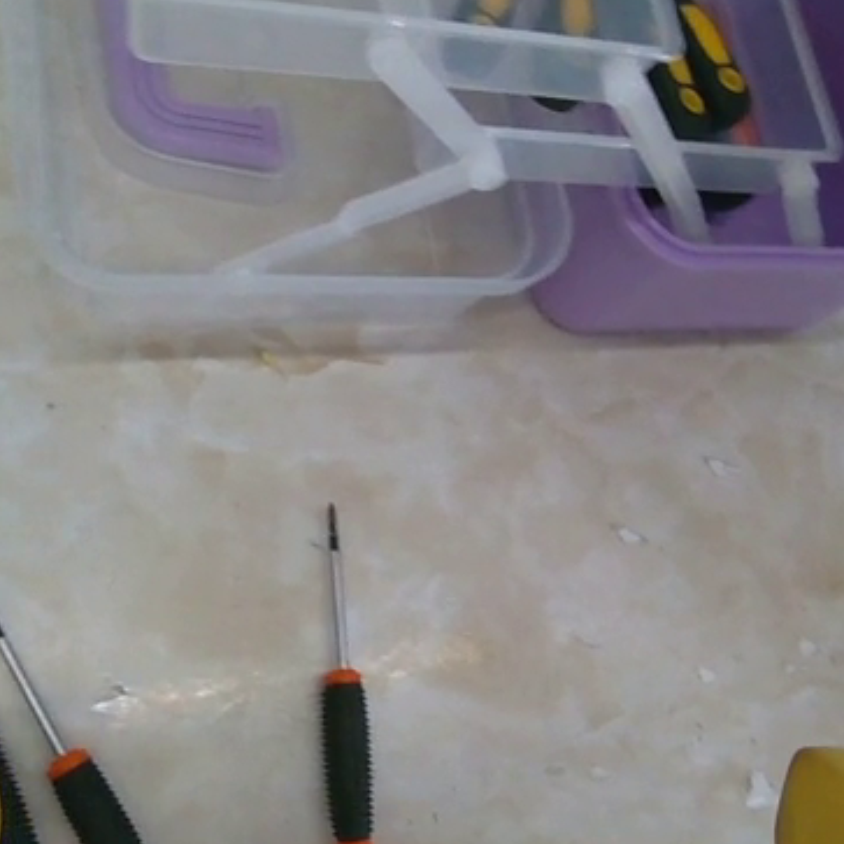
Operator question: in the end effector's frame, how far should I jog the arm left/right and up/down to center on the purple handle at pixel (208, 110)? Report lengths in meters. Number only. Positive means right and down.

(-0.062, -0.041)

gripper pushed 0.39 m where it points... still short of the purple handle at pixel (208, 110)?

no

